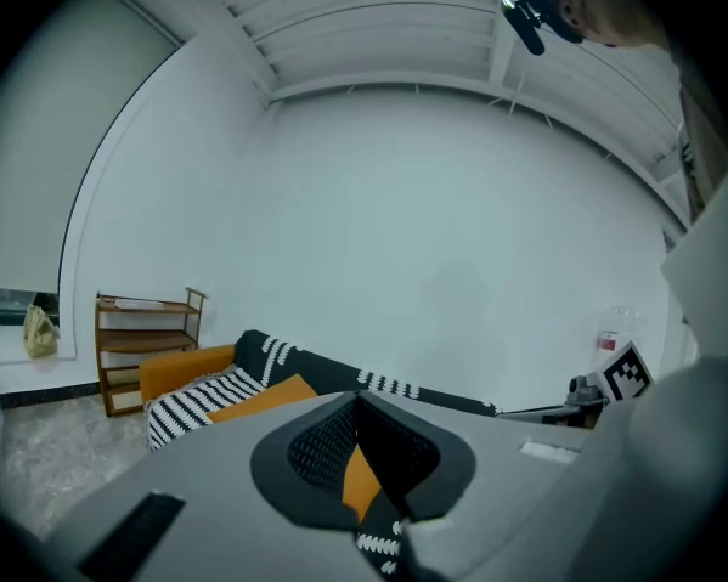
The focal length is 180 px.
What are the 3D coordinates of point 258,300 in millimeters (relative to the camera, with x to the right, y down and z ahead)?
(-699, 61, 1107)

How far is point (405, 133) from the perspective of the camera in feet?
3.66

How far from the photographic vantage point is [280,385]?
0.65m

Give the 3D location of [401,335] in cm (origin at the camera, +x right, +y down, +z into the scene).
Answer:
(19.8, 23.5, 93.3)

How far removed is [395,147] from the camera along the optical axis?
110.8 cm

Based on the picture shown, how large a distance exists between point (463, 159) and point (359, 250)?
965 mm

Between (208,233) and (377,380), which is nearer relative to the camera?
(377,380)

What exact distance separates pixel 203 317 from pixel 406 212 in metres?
1.66

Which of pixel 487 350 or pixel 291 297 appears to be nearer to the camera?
pixel 487 350

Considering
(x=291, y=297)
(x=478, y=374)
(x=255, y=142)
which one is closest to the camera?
(x=478, y=374)

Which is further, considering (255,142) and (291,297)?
(255,142)

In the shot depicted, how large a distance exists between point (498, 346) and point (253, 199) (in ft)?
6.39

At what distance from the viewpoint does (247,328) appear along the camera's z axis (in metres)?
1.09

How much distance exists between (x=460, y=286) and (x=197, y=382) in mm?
1492

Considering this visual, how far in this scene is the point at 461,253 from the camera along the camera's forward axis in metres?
0.94

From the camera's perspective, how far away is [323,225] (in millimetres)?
1106

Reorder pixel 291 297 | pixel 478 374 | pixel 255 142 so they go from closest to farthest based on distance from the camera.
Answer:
1. pixel 478 374
2. pixel 291 297
3. pixel 255 142

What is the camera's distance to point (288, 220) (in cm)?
115.5

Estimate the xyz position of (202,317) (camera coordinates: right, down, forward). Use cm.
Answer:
(-127.2, 20.2, 114.8)

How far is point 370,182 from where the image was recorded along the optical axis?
1096mm

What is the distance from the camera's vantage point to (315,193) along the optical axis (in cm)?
115.3

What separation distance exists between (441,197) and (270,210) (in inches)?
46.04

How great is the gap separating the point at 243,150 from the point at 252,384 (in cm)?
203.9
